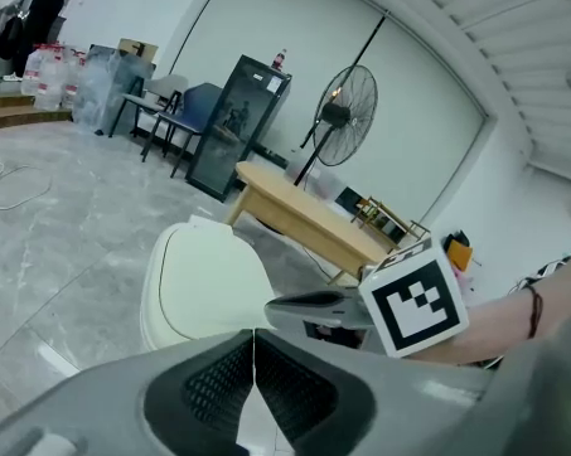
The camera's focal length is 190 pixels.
I'd like the distance from the camera to the fan seen at 344,108. Answer: ~1.32 metres
please estimate depth for the spot at 217,110 Answer: ~1.19 metres
How far is the fan seen at 344,108 to the spot at 357,221? Answer: ~1.16 metres
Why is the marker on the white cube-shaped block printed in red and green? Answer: The marker on the white block is actually printed in black and white.
How far is the spot at 348,256 from where the picture was taken? Answer: ~0.81 metres
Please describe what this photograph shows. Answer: A tilted wide-angle view from a gripper shows a white toilet with a closed lid on a grey tiled floor, a hand-held device bearing a black-and-white marker, and a room with a wooden table, chairs and a large fan.
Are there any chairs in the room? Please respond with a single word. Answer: Yes
